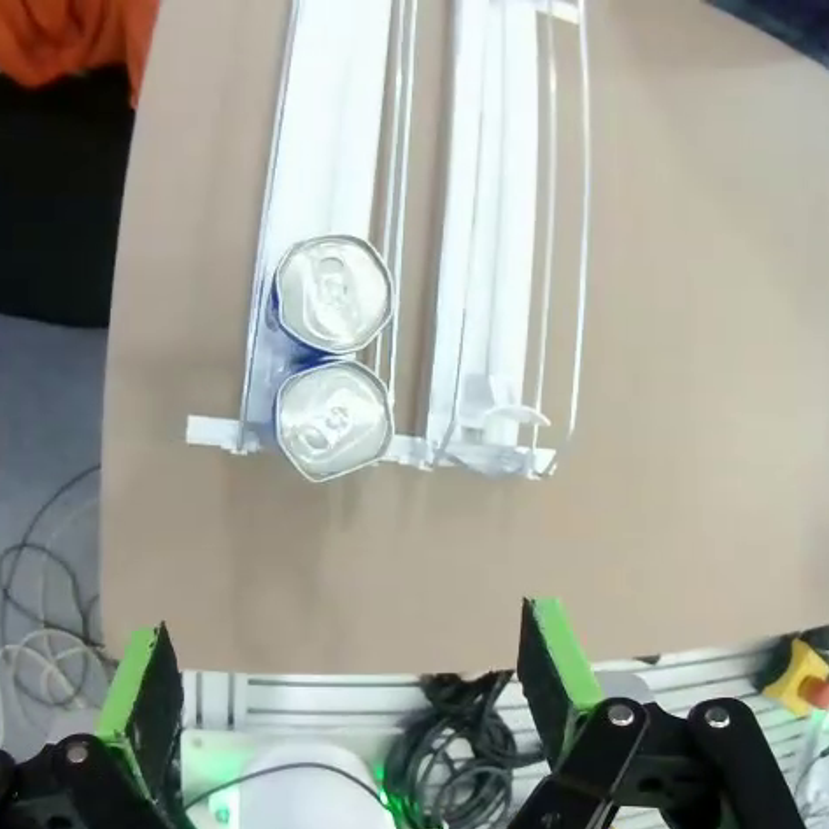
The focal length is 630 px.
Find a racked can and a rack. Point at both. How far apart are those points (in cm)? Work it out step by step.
Racked can: at (333, 288), depth ≈ 25.8 cm
Rack: at (493, 51), depth ≈ 39.3 cm
Gap in the image plane ≈ 25.6 cm
Depth gap = 39.3 - 25.8 = 13.5 cm
Straight-line distance = sqrt(gap in the image plane^2 + depth gap^2) = sqrt(25.6^2 + 13.5^2) = 28.9 cm
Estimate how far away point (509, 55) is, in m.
0.395
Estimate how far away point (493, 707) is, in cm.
59.5
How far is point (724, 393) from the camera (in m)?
0.448
